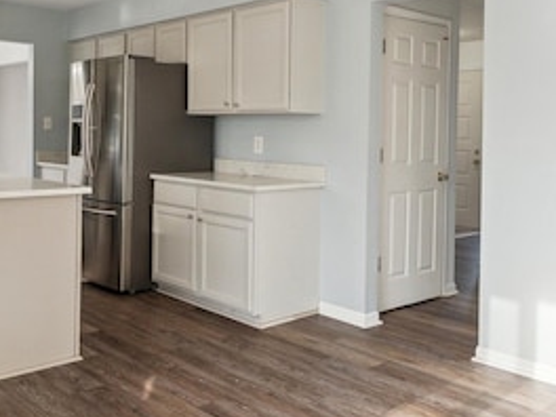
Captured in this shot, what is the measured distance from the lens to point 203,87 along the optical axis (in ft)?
15.4

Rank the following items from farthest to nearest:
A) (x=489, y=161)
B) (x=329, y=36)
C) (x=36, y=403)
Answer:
(x=329, y=36) > (x=489, y=161) > (x=36, y=403)

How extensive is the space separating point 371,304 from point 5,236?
229 cm

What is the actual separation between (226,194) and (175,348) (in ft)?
3.39

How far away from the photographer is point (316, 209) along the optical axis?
4365 mm

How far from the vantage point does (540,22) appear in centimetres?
322

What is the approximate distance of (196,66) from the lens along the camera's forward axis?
15.6 ft

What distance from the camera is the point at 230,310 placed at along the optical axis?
4253 mm

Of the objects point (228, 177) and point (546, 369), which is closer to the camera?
point (546, 369)

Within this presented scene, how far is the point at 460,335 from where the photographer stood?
4.07m

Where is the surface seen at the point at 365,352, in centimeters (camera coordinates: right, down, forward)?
(48, 79, 373)

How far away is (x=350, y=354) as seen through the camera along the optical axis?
369cm

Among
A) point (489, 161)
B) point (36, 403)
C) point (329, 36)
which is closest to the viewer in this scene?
point (36, 403)

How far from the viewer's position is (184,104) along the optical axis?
489 cm

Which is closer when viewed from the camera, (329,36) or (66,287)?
(66,287)

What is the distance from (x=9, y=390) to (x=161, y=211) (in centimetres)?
189

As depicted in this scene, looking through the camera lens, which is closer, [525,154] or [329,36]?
[525,154]

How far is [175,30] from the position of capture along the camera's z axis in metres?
4.95

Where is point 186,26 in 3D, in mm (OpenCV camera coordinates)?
(-732, -1453, 4837)

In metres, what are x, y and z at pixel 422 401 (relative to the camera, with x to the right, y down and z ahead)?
(0.66, 0.87, 3.11)

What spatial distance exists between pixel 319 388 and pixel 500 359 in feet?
3.44

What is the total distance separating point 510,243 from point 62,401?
7.83ft

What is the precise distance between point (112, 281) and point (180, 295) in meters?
0.54
